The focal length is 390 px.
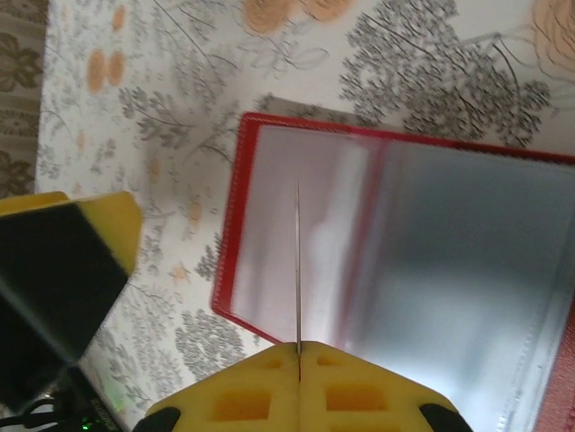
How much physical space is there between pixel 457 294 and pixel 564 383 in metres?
0.038

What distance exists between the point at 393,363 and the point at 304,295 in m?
0.048

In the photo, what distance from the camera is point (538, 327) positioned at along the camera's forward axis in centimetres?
11.5

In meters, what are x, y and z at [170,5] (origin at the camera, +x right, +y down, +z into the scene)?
(-0.079, -0.142, 0.259)

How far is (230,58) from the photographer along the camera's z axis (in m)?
0.219

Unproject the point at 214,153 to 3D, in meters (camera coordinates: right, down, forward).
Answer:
(-0.043, -0.037, 0.230)

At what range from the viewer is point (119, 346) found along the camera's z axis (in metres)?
0.321

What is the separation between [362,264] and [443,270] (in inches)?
1.29

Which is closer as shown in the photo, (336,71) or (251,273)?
(336,71)

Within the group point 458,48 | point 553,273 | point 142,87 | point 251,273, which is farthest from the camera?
point 142,87

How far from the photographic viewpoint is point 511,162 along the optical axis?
11.9 centimetres

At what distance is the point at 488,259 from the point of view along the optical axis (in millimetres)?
124

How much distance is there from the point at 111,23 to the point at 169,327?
0.251 meters

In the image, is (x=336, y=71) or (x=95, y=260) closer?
(x=95, y=260)

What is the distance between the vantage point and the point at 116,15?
31.3 centimetres

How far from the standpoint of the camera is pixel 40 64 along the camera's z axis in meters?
0.494

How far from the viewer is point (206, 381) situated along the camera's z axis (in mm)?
72
